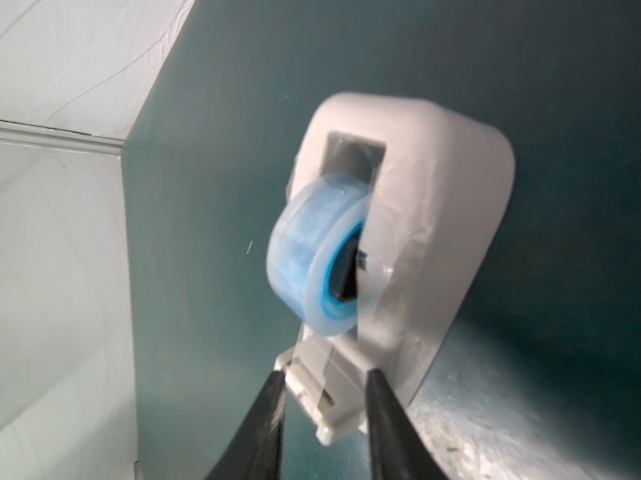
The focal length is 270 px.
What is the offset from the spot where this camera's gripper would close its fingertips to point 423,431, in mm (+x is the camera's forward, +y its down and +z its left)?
(21, 29, -44)

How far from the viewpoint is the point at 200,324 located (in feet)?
1.008

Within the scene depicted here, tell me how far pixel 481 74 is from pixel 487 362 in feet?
0.316

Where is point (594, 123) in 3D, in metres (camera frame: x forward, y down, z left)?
(0.074, -0.031, -0.077)

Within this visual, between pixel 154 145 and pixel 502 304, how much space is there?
496 millimetres

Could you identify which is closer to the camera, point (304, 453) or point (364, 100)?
point (364, 100)

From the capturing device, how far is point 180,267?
1.162 ft

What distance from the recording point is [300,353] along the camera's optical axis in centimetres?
11.7

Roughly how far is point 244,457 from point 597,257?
0.105 metres

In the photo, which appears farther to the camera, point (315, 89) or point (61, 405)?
point (61, 405)

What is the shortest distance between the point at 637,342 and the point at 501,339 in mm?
32

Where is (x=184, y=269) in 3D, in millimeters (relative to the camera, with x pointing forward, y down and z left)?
(344, 35, 172)

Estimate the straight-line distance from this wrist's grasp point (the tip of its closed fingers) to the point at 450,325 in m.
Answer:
0.053

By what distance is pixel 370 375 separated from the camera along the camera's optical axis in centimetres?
8.7

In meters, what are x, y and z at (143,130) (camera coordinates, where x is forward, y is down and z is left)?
(0.485, -0.187, 0.320)

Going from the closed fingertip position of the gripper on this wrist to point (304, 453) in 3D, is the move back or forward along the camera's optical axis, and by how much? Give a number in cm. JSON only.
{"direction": "forward", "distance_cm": 8.3}

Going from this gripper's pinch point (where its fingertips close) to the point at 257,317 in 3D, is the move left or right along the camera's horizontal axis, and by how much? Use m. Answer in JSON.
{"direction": "left", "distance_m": 0.049}

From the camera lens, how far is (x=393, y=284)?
0.234 feet

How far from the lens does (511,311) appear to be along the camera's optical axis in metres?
0.091

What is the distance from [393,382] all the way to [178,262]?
34.0 centimetres

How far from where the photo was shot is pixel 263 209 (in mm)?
202

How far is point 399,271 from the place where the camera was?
6.9 cm

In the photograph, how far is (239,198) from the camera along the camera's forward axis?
0.748ft

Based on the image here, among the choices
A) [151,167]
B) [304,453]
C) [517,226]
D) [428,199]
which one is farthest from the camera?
[151,167]

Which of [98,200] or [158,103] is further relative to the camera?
[98,200]

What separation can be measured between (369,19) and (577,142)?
101mm

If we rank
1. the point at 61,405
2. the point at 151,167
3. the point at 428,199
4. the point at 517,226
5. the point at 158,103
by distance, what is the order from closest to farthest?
the point at 428,199, the point at 517,226, the point at 158,103, the point at 151,167, the point at 61,405
